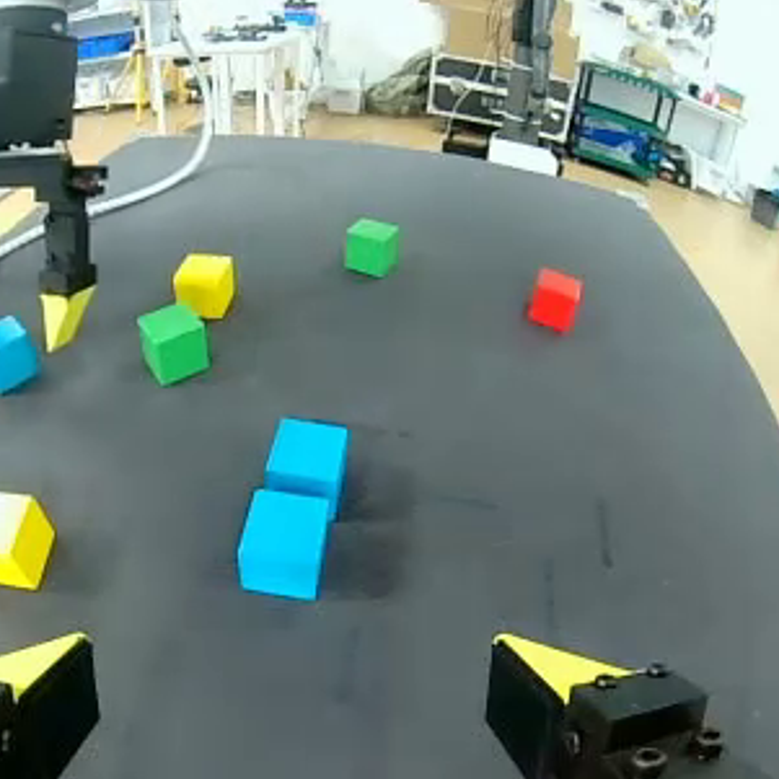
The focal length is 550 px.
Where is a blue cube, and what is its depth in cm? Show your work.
Position in the image: (285, 529)
Edge pixels: (275, 592), (290, 495)
Apparent span = sqrt((290 - 275)**2 + (592 - 495)**2) = 98 px
Physical span ~ 3.8 cm
Depth = focal length * physical span / apparent span = 550 * 3.8 / 98 = 21.3 cm
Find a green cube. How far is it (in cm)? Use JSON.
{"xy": [172, 329], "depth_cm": 28.2}
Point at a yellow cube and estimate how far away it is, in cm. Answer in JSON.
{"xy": [3, 537], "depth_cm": 19.1}
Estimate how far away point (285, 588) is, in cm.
20.9
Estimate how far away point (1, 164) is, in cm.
21.9
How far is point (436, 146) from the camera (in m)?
2.925
